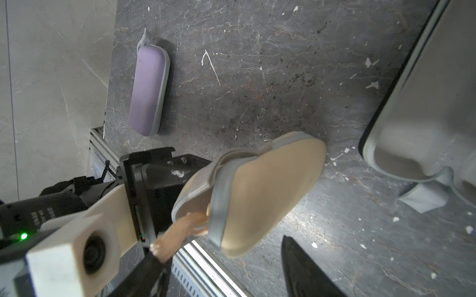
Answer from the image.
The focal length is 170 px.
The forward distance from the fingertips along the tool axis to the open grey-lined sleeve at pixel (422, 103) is 111 millimeters.
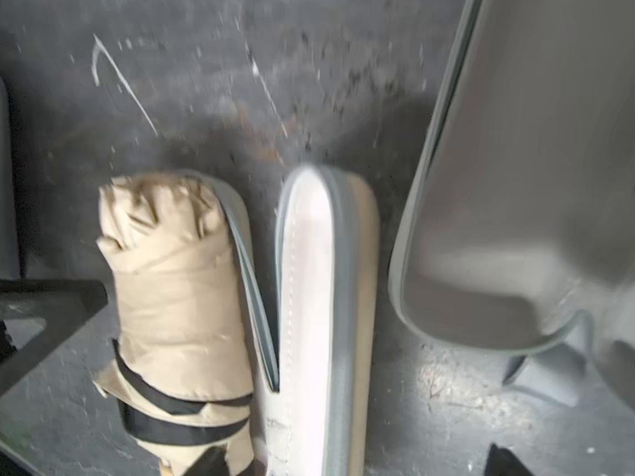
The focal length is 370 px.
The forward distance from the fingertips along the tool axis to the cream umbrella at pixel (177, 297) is 84 millimeters.
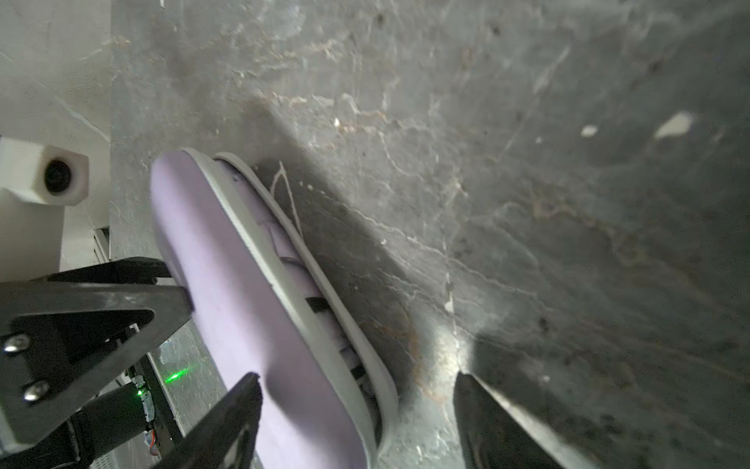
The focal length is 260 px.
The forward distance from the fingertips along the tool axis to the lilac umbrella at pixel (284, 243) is 52 millimeters.
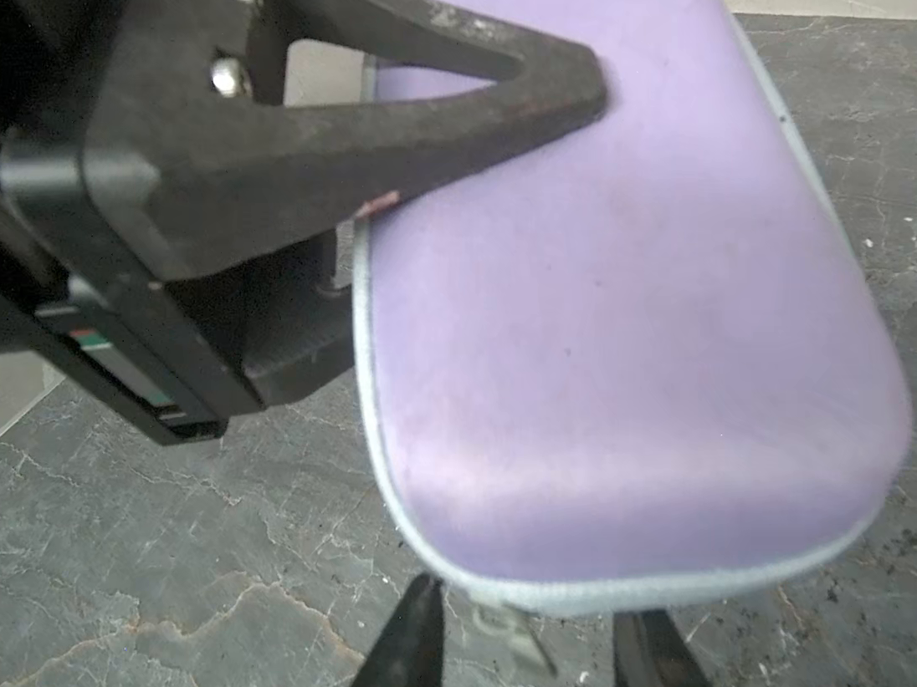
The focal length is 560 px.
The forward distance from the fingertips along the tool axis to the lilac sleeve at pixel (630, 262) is 19 millimeters.
